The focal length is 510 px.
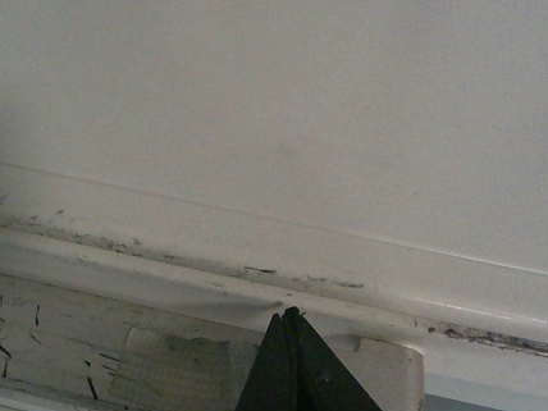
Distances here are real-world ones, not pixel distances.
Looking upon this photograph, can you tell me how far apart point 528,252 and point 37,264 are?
102mm

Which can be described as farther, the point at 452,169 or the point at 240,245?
the point at 452,169

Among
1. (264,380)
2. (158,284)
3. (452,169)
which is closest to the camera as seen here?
(264,380)

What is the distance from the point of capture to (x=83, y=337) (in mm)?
99

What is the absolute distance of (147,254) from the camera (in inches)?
3.88

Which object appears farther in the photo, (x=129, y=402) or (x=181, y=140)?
(x=181, y=140)

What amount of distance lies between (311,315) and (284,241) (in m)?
0.016

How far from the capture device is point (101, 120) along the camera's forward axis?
4.63 inches

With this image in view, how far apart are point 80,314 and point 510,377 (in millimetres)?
91

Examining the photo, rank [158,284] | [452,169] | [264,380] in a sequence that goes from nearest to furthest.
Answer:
1. [264,380]
2. [158,284]
3. [452,169]

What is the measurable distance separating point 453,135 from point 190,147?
0.066m

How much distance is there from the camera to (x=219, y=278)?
0.327 ft

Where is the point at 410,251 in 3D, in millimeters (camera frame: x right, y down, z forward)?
(27, 9, 106)

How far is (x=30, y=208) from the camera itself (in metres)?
0.099

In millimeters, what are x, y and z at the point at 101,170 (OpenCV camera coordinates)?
(-37, -7, 108)

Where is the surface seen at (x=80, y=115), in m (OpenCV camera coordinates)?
(-0.046, -0.021, 0.118)

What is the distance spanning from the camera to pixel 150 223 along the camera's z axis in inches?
3.97

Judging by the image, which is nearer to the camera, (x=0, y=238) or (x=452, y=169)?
(x=0, y=238)

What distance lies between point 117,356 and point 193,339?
0.016m

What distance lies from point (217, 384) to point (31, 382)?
0.116ft

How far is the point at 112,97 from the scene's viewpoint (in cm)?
12.3

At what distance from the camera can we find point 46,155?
10.8cm

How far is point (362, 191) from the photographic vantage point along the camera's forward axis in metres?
0.114
